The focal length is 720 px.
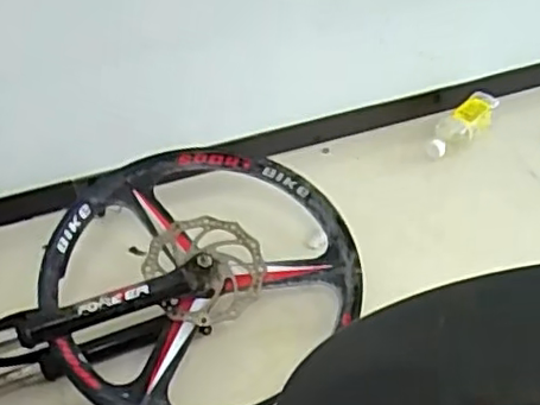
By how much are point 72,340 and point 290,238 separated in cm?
39.1

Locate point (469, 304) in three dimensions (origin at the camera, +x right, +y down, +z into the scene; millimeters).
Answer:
(51, 26, 179)

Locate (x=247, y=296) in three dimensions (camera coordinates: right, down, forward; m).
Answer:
(-0.028, 0.122, 0.928)

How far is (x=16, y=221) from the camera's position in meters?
1.161

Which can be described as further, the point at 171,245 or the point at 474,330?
the point at 171,245

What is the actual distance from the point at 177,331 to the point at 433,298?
2.416ft

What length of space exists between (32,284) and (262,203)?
375mm

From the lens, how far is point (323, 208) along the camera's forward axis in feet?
3.362

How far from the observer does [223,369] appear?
1.082 m

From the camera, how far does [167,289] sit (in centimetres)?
87.5

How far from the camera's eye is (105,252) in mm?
1111

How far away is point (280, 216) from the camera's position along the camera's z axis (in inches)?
45.46

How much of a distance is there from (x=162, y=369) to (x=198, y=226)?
20.0 centimetres

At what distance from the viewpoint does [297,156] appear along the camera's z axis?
126.0cm

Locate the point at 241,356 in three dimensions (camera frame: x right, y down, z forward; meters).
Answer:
(-0.042, 0.236, 1.083)

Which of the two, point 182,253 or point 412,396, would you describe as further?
point 182,253

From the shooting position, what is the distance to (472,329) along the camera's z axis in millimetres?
172

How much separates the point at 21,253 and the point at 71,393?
31.5 centimetres

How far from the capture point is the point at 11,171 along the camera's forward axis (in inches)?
43.15

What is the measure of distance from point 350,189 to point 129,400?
60.1 cm

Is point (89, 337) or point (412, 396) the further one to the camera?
point (89, 337)
